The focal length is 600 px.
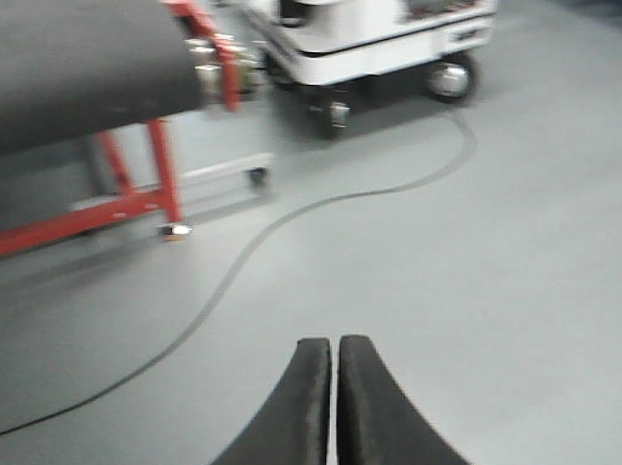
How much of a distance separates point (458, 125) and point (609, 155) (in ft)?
1.617

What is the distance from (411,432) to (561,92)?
7.956 ft

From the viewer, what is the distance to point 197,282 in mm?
1529

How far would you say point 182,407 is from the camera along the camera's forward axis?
125.6cm

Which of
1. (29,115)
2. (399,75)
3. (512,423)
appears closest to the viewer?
(29,115)

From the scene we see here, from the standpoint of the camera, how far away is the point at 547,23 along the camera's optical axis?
273.4 centimetres

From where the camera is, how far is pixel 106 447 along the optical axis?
1.193m

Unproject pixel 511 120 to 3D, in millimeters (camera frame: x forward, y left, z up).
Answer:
(2105, -708, 398)

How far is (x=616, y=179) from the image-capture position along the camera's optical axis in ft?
5.967

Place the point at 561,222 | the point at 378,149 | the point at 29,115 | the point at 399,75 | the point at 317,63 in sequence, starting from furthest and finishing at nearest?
the point at 399,75 → the point at 378,149 → the point at 317,63 → the point at 561,222 → the point at 29,115

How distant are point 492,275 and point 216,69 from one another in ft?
3.266

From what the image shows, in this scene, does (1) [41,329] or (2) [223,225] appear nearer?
(1) [41,329]

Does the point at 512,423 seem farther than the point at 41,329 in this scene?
No

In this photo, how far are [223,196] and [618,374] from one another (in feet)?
3.740

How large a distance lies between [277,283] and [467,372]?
1.672 ft

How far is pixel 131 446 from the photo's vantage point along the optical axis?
3.916 ft

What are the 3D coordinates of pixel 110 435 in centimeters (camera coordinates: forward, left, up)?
(121.3, 39.5, -40.3)

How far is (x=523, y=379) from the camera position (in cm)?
128.4

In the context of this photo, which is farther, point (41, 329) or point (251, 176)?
point (251, 176)

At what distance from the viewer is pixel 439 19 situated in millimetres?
1903

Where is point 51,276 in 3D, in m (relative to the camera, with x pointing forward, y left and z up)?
(1.563, 0.659, -0.113)

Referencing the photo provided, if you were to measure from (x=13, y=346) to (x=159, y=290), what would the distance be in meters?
0.337

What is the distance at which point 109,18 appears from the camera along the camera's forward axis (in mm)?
879
